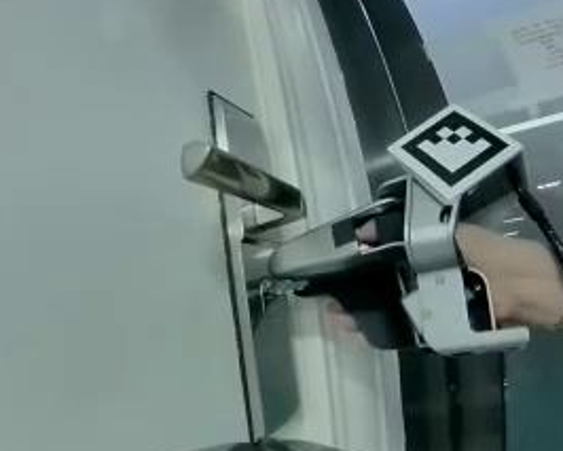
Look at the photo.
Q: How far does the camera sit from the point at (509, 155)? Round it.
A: 18 cm
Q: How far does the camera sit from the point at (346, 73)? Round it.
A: 77 cm
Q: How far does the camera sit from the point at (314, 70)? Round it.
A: 45 cm
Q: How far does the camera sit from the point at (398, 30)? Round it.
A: 77 cm
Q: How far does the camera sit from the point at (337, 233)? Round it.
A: 23 cm
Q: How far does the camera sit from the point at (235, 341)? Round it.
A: 24 cm
